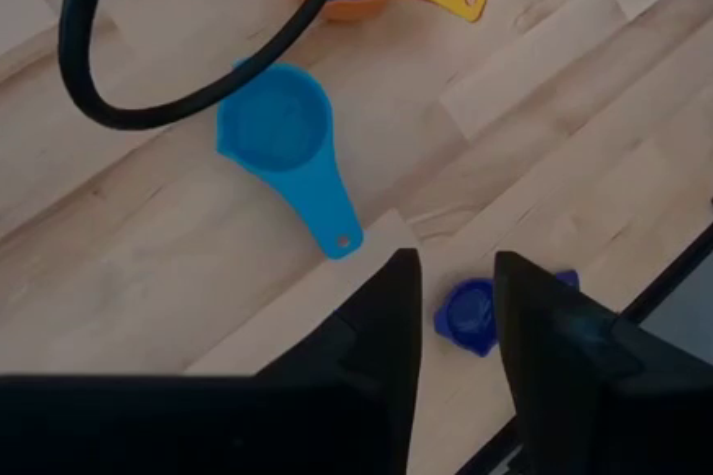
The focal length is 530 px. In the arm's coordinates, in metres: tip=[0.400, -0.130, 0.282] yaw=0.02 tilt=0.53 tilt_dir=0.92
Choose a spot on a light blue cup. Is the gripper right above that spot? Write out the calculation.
Light blue cup: at (276, 115)
Spot straight below the gripper: (294, 235)
Error right in the image ≈ -0.016 m
Error up in the image ≈ 0.082 m
Image right, in the arm's axes = (cos(yaw), sin(yaw)) = (cos(0.02), sin(0.02)) = (1.000, 0.020)
Image up, in the arm's axes = (-sin(yaw), cos(yaw)) = (-0.020, 1.000)
Move = error right × image right + error up × image up = -0.016 × (1.000, 0.020) + 0.082 × (-0.020, 1.000) = (-0.018, 0.082) m
Goal = tip + move = (0.400, -0.130) + (-0.018, 0.082) = (0.382, -0.048) m
Length of the move = √((-0.018)² + 0.082²) = 0.084 m
Lined up (within 0.02 m)? 0.084 ≥ 0.02, so no
